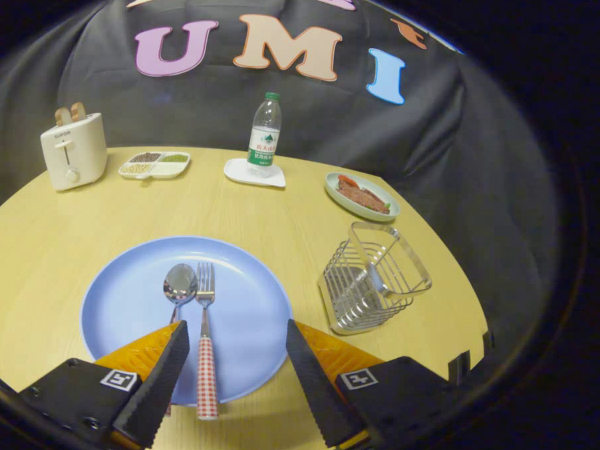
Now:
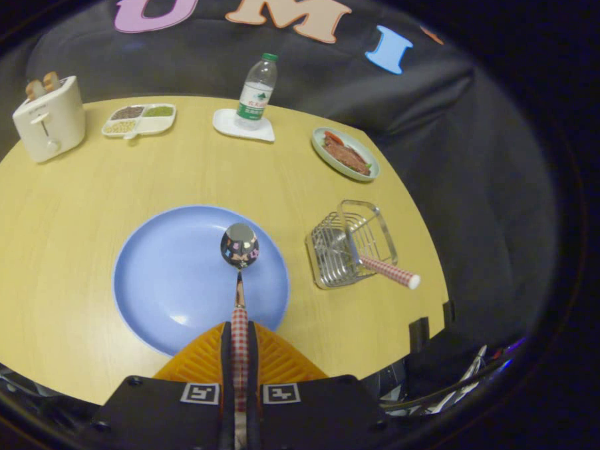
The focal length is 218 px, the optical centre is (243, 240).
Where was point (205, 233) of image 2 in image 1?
[195, 265]
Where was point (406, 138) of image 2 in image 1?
[424, 178]
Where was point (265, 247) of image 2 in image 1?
[264, 283]
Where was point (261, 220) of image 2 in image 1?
[266, 259]
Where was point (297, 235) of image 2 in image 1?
[308, 276]
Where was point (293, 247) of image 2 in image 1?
[303, 289]
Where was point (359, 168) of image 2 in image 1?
[377, 207]
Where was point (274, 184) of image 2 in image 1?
[283, 224]
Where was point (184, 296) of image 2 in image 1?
hidden
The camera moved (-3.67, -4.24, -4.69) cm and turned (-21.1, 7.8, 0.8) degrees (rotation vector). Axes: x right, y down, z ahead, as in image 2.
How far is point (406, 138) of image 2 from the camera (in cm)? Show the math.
In image 1: (424, 178)
Lens distortion: too large to triangulate
Depth ≈ 63.1 cm
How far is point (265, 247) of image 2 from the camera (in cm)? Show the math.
In image 1: (264, 283)
Lens distortion: too large to triangulate
Depth ≈ 27.7 cm
